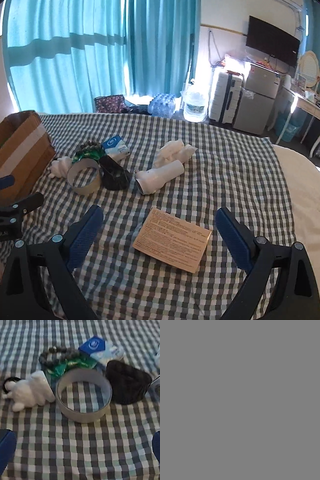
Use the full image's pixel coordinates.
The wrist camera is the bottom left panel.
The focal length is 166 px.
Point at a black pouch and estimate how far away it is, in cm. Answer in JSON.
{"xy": [128, 385], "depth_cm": 23.7}
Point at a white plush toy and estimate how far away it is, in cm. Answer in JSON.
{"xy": [31, 392], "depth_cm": 23.0}
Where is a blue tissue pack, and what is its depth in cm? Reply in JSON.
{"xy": [98, 347], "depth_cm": 30.3}
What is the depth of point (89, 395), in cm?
26.3
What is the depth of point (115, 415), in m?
0.243
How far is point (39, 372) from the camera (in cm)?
23.6
